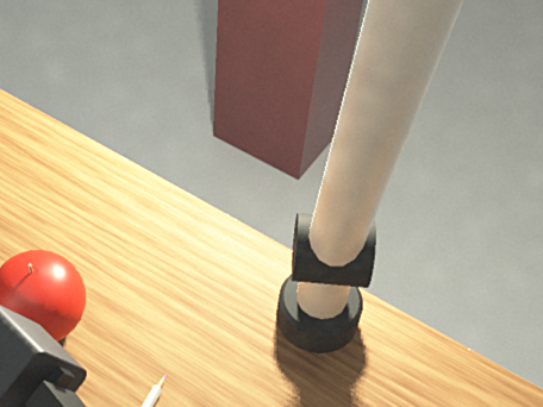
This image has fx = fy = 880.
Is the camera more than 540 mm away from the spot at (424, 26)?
no
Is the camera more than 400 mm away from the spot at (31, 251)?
yes
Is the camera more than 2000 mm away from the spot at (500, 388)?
no
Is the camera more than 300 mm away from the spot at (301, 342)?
yes
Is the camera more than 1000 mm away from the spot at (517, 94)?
yes
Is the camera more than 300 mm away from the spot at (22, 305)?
yes
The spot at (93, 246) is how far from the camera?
802 mm
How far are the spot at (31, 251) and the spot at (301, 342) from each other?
236 mm
